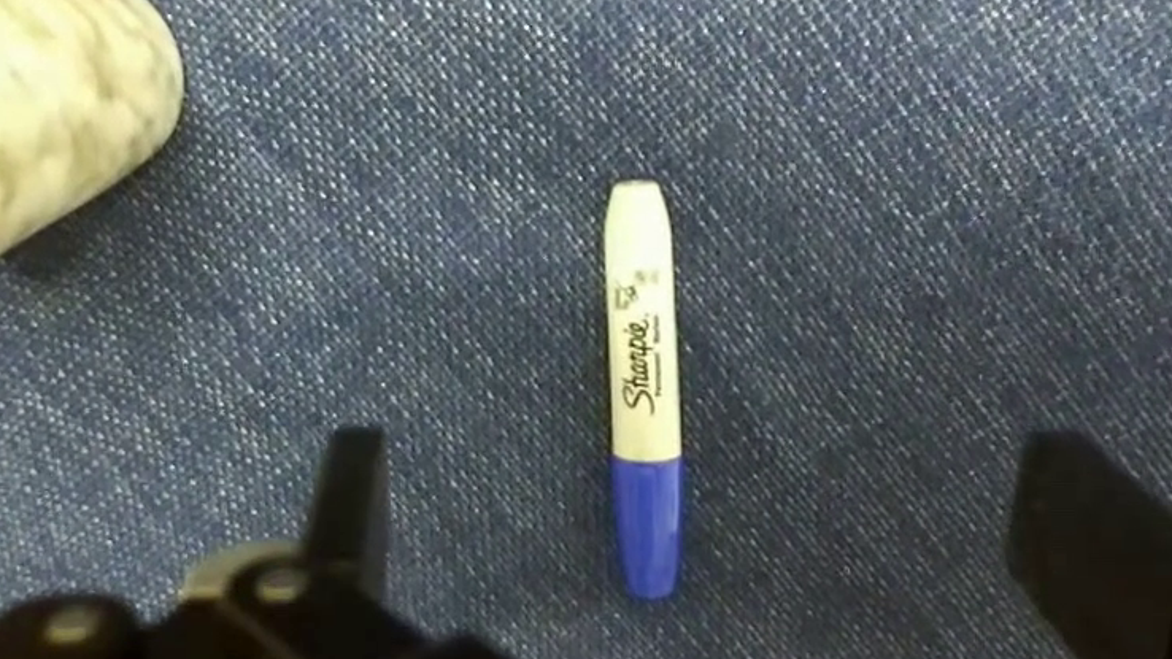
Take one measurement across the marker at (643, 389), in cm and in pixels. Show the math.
True span ≈ 13.6 cm
Opposite edges: (637, 181), (650, 597)
Span in pixels = √((650 − 637)² + (597 − 181)²) = 416 px
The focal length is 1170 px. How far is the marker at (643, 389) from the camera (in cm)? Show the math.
Distance = focal length × true span ÷ span in pixels = 1170 × 13.6 ÷ 416 = 38.2 cm
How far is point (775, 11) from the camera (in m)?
0.326
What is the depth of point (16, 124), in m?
0.266
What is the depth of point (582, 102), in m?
0.345
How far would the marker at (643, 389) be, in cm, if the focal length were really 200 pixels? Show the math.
Distance = focal length × true span ÷ span in pixels = 200 × 13.6 ÷ 416 = 6.5 cm
